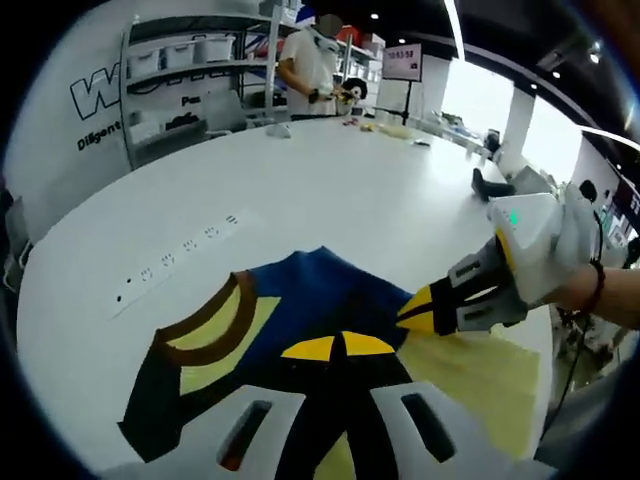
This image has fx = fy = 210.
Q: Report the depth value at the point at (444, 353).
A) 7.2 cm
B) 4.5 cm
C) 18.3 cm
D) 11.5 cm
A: C
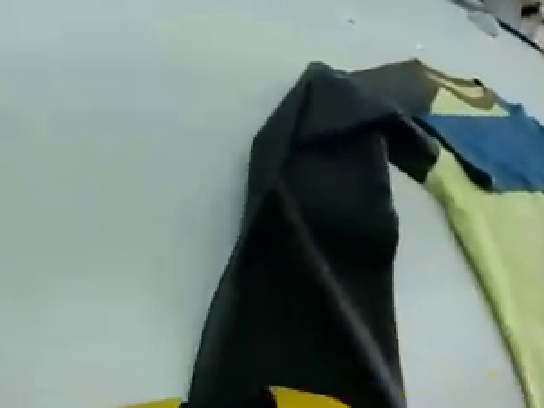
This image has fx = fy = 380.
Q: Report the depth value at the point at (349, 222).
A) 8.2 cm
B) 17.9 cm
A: B
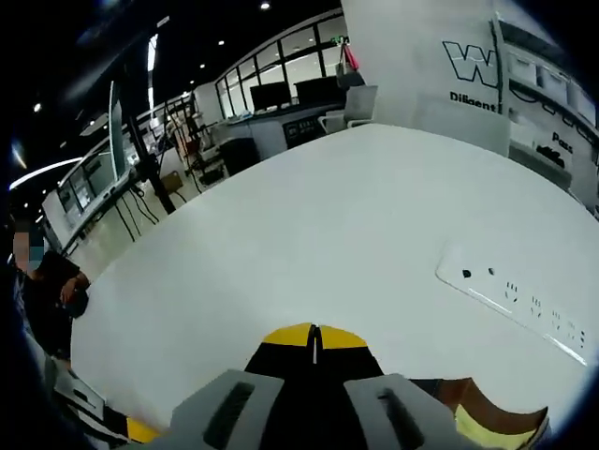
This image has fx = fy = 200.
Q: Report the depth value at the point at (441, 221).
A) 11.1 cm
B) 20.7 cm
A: B
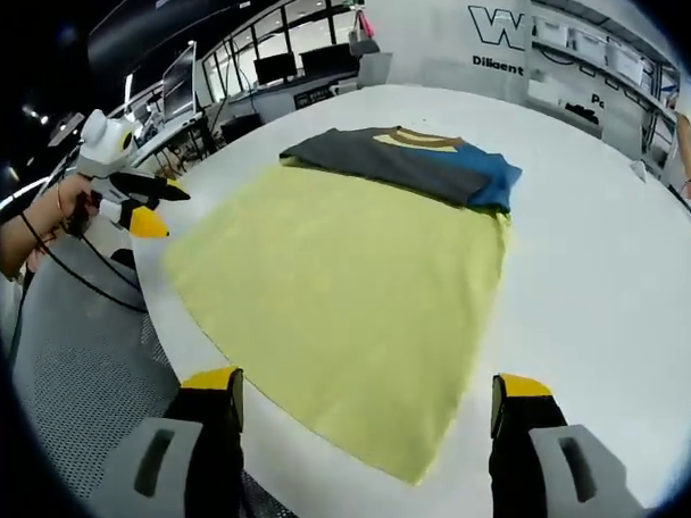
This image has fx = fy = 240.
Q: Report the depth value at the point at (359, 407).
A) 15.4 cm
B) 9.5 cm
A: A
